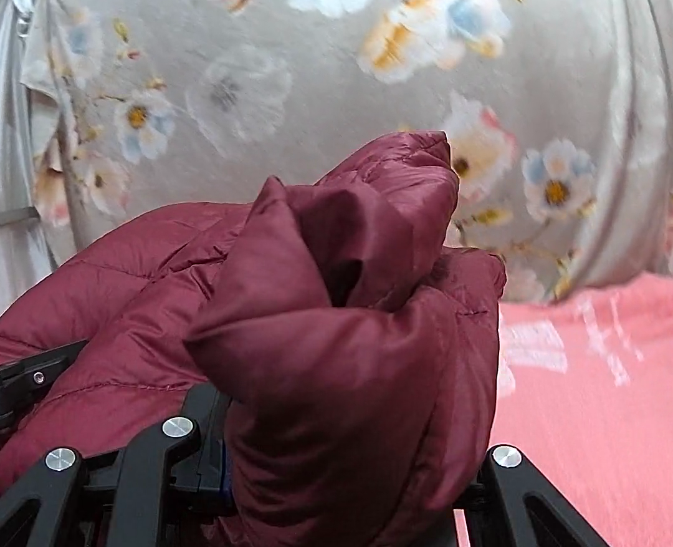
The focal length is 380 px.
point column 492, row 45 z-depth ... 56 cm.
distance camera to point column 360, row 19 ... 57 cm.
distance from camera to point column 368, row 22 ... 57 cm.
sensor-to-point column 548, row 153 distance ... 63 cm.
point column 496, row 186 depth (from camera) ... 68 cm.
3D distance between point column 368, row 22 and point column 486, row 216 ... 42 cm.
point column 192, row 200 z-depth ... 77 cm.
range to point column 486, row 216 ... 72 cm.
